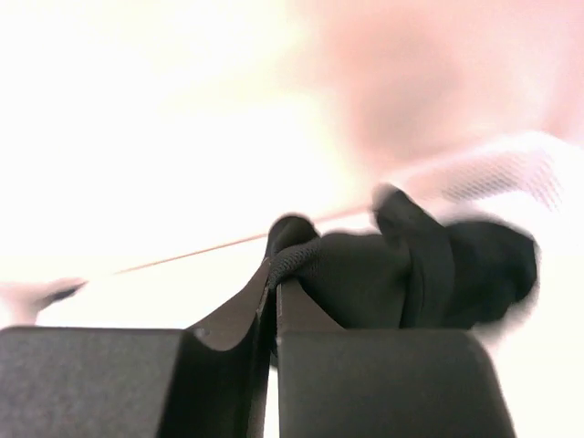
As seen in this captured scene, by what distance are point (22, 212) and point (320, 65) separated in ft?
1.875

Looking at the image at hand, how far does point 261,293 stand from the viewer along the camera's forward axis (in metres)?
0.102

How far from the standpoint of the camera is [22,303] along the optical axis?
919 millimetres

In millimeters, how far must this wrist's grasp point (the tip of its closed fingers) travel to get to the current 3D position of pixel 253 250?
608

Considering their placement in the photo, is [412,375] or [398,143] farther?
[398,143]

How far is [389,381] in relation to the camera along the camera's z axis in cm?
3.1

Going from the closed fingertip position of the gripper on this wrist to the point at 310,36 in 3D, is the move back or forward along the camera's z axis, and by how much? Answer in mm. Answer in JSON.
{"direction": "forward", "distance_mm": 231}

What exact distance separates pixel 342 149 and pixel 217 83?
8.25 inches

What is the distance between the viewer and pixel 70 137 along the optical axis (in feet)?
1.559

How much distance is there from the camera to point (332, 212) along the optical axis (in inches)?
27.40

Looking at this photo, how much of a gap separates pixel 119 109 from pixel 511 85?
19.70 inches

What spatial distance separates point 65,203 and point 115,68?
317 mm

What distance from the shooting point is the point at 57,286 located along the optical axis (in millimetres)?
912

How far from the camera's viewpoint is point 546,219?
572mm

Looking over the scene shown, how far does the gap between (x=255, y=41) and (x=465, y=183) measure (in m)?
0.423

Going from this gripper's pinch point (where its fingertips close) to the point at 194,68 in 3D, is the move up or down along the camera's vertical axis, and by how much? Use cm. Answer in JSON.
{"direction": "up", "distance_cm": 19.3}

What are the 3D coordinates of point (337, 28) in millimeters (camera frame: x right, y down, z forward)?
(47, -207, 375)

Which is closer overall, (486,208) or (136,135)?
(136,135)

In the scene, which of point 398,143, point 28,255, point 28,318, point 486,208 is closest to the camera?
point 398,143

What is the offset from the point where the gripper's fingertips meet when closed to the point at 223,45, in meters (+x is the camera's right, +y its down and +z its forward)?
(-0.068, -0.208, 0.230)

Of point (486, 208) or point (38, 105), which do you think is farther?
point (486, 208)

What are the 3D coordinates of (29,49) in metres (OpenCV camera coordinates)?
(-0.272, -0.181, 0.366)

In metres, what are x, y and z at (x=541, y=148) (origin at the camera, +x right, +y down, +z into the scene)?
(0.382, -0.117, 0.541)

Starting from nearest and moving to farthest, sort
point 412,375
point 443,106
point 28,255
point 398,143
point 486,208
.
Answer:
1. point 412,375
2. point 443,106
3. point 398,143
4. point 486,208
5. point 28,255

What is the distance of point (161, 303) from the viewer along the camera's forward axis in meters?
0.775

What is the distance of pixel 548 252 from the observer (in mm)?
551

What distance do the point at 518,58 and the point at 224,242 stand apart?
1.938 ft
